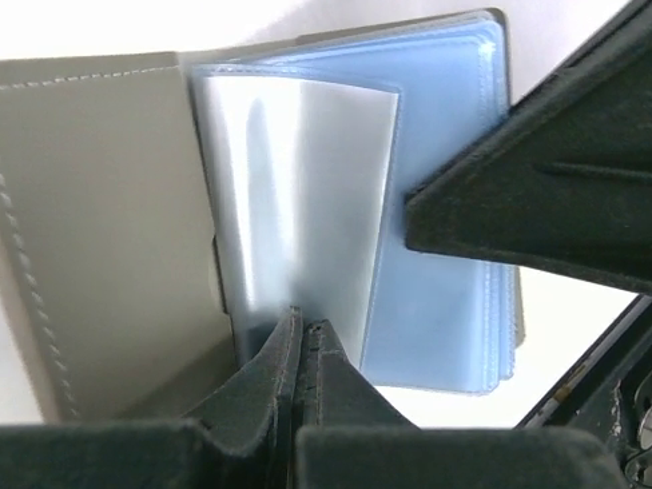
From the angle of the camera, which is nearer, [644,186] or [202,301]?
[644,186]

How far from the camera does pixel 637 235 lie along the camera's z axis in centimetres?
10.7

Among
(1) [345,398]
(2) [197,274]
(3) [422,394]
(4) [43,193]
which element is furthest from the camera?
(3) [422,394]

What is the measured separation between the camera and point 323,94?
12.6cm

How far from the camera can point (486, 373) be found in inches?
5.69

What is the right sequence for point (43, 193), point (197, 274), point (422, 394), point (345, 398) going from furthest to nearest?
point (422, 394) > point (197, 274) > point (43, 193) > point (345, 398)

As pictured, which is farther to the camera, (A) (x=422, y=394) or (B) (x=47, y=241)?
(A) (x=422, y=394)

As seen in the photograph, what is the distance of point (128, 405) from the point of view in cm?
13.0

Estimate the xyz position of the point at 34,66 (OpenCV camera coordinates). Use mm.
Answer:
(-62, -38, 112)

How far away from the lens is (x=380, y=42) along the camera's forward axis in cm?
11.9

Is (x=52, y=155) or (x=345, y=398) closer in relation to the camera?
(x=345, y=398)

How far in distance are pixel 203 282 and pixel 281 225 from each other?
2.5 centimetres

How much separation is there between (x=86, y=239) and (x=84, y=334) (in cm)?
2.2

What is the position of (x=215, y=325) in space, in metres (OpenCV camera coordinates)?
(-0.030, 0.022, 0.142)

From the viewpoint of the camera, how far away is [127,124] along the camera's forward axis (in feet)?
0.399

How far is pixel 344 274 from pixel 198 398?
52mm

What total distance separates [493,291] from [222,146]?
7.9 cm

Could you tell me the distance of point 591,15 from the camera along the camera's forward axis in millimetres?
212

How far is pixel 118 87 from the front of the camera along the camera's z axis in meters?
0.120

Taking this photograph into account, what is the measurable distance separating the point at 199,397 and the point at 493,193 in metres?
0.093

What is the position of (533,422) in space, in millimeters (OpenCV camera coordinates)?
(106, 91, 261)

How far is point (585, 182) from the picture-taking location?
0.354ft

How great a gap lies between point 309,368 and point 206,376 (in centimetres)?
5.0
